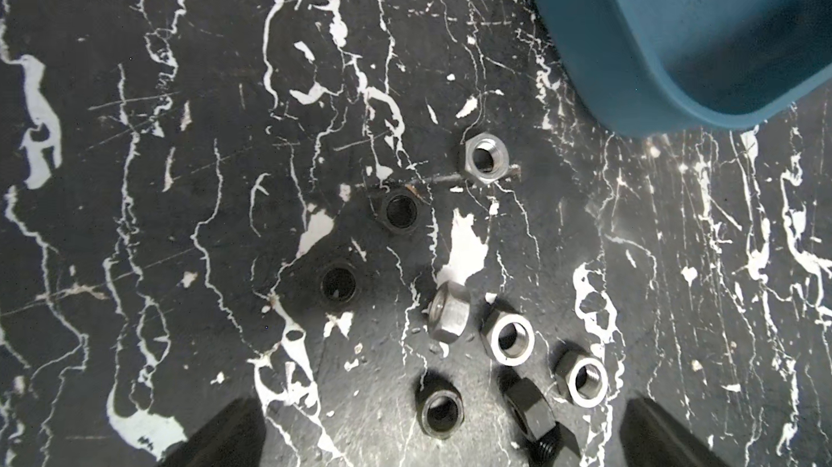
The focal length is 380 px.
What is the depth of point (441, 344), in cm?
19.0
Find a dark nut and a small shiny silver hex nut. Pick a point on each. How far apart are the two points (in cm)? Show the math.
Dark nut: at (535, 418), depth ≈ 17.5 cm
Small shiny silver hex nut: at (485, 160), depth ≈ 20.6 cm
Difference across the image ≈ 11.6 cm
Depth difference = 20.6 - 17.5 = 3.1 cm
Total distance = √(difference across the image² + depth difference²) = √(11.6² + 3.1²) = 12.0 cm
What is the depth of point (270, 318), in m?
0.171
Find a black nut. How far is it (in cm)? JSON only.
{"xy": [554, 454], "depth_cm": 17.7}
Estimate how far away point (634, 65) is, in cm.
16.8
